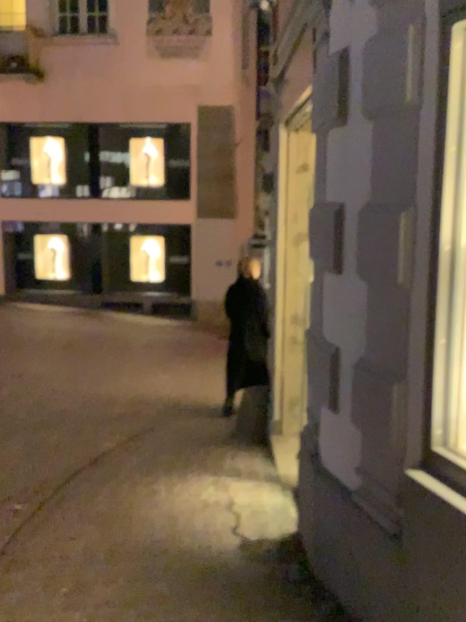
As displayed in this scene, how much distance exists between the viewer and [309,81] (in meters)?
3.69

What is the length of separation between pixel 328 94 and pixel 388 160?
48 centimetres

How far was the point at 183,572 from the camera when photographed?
303 centimetres

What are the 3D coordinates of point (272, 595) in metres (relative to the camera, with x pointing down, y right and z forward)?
(1.13, 0.16, 2.80)

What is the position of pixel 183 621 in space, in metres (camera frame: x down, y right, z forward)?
(1.14, -0.18, 2.58)

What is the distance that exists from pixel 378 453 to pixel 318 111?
1.28 m

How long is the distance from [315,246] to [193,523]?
1.71 m

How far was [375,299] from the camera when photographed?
7.96ft

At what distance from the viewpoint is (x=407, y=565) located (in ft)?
7.27

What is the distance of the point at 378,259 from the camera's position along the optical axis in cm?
238

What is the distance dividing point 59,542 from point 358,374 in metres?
1.75

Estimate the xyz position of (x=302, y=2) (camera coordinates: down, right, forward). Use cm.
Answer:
(-152, 34, 350)

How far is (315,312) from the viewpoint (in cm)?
284

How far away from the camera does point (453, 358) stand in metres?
2.19

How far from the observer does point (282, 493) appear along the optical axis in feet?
14.1

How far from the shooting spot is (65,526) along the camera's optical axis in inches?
142
